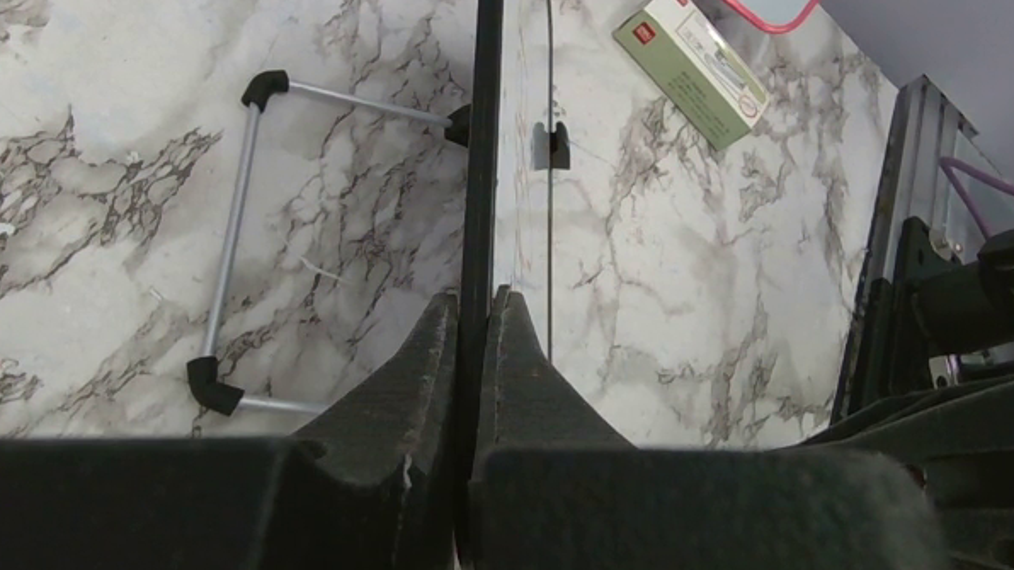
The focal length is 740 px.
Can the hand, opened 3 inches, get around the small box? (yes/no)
Yes.
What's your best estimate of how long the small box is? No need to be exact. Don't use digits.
Four inches.
